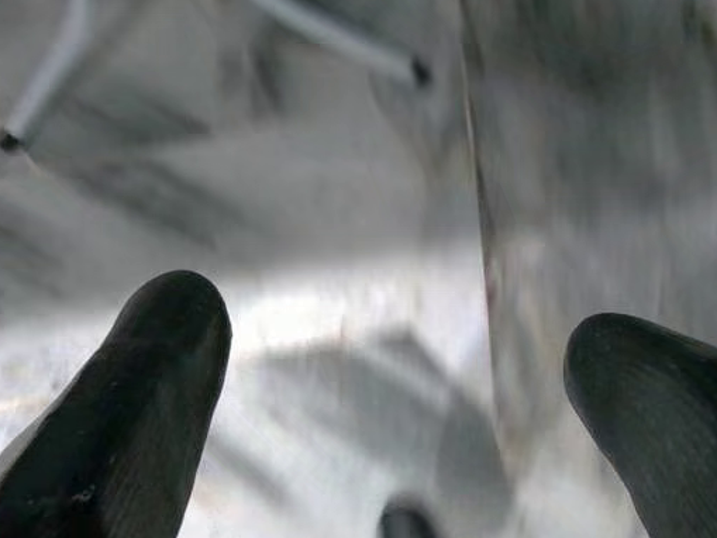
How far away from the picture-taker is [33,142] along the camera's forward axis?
0.83 m

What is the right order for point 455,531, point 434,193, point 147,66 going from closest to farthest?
1. point 455,531
2. point 434,193
3. point 147,66

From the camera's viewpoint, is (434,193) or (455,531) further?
(434,193)

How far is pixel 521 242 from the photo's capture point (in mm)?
736

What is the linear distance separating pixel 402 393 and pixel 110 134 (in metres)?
0.55

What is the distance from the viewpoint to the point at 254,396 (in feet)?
2.29

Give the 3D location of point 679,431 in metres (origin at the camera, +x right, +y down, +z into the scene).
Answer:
(0.041, 0.021, 0.072)

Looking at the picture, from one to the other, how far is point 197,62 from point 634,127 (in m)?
0.64

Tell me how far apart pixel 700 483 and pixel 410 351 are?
64.1cm

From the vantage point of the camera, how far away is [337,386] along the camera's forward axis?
0.70 metres

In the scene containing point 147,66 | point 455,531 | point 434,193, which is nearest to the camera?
point 455,531

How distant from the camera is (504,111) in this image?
80.4cm

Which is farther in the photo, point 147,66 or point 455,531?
point 147,66

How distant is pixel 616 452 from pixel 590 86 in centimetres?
84.4

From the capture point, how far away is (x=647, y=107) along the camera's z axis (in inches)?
32.19

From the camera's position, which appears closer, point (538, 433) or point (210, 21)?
point (538, 433)

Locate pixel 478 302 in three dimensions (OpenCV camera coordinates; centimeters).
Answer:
(15.0, 4.2, 71.5)

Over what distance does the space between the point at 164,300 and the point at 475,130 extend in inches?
29.46

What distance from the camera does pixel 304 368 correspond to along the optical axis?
70.5 centimetres

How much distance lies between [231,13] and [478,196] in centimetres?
46.1

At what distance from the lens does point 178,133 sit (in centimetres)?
83.1

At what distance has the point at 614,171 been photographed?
2.559 ft

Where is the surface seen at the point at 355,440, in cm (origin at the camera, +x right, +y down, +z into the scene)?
(-0.3, 20.6, 68.0)
